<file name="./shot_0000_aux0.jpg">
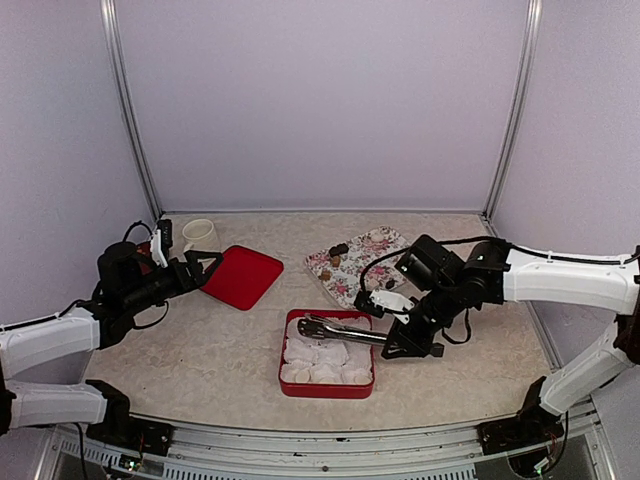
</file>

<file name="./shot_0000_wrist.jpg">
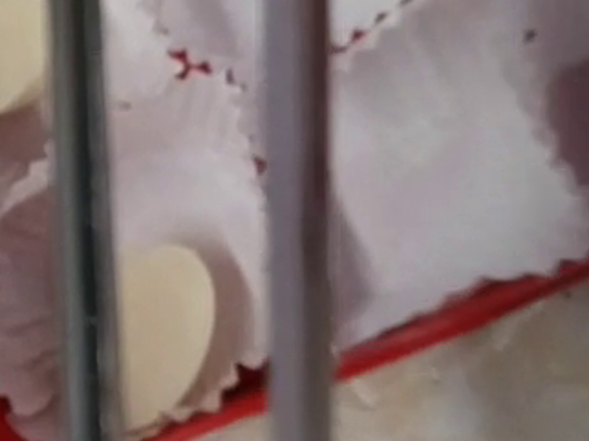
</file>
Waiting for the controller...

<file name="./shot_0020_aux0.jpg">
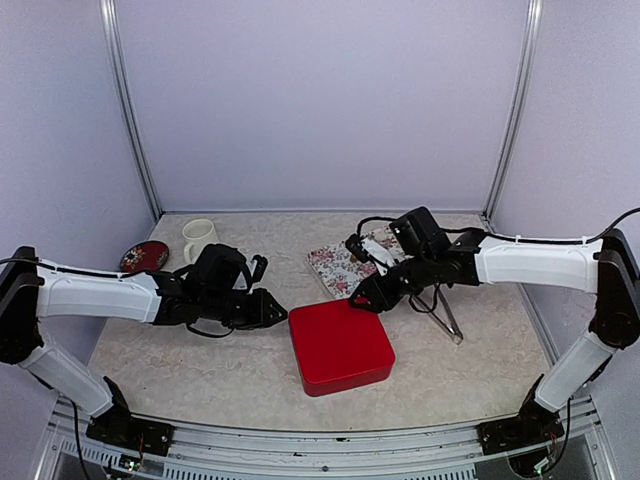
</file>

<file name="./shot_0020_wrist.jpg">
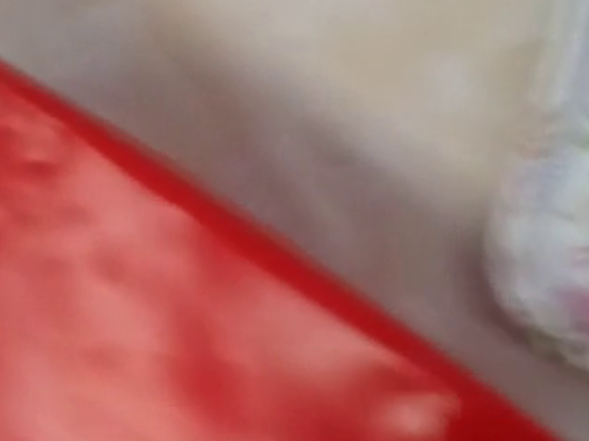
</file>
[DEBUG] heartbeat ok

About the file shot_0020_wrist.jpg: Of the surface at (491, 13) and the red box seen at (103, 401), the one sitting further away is the surface at (491, 13).
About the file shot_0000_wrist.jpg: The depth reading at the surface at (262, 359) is 19.1cm.
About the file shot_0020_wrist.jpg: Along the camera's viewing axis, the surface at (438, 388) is 16.4cm out.
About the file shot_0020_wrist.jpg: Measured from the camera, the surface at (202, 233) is 17.7cm away.
